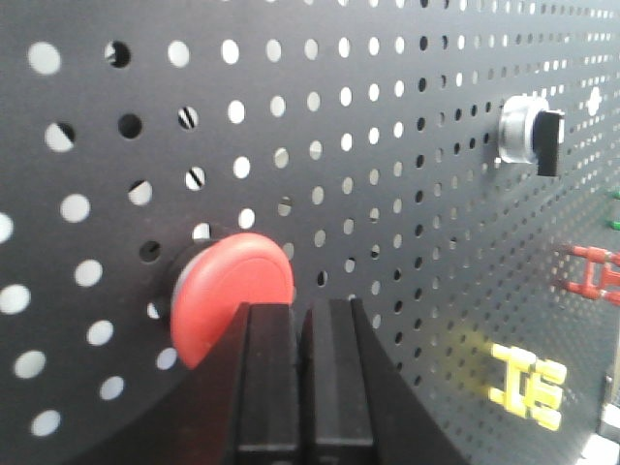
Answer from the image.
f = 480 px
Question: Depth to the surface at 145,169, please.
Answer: 12.6 centimetres.

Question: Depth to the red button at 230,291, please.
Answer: 12.4 centimetres.

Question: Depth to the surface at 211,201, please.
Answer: 14.0 centimetres.

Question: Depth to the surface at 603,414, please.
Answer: 63.8 centimetres.

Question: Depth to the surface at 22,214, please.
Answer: 10.7 centimetres.

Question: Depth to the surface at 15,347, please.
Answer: 10.8 centimetres.

